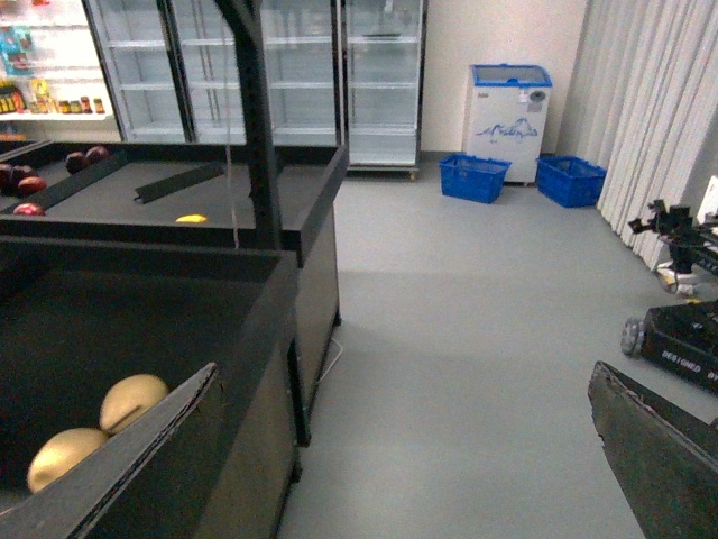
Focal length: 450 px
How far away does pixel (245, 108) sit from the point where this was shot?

34.7 in

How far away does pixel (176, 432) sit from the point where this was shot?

3.1 in

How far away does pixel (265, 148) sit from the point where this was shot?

35.3 in

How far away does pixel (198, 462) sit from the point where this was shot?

3.4 in

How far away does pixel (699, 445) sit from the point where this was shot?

2.8 in

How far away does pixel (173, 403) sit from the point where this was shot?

3.3 in

